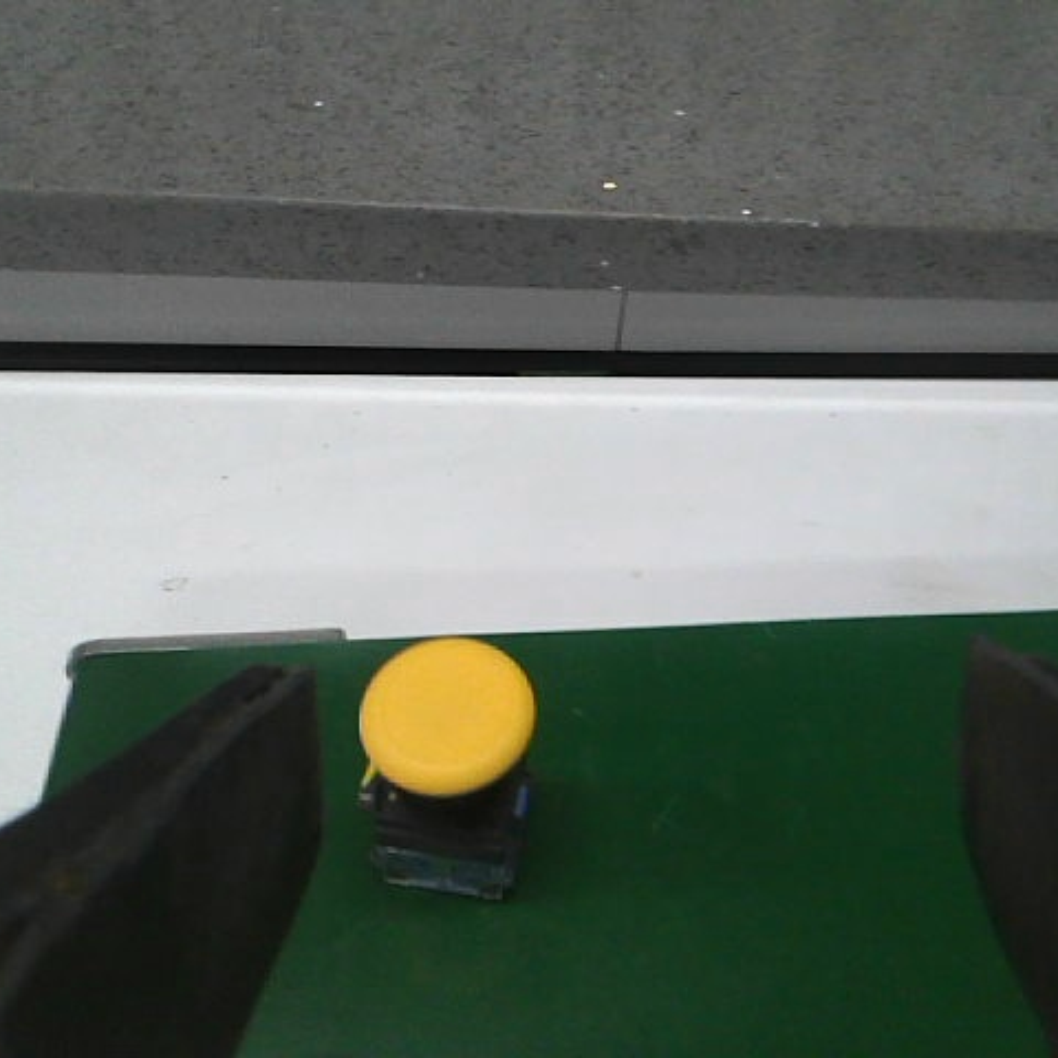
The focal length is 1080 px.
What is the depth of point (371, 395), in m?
0.497
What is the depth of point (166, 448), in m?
0.465
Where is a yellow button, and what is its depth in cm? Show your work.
Pixel: (450, 704)
Edges: (360, 718), (534, 718)
Apparent span = 534 - 360 = 174 px
True span ~ 3.7 cm
Distance = focal length * true span / apparent span = 1080 * 3.7 / 174 = 23.0 cm
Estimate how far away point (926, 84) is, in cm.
54.0
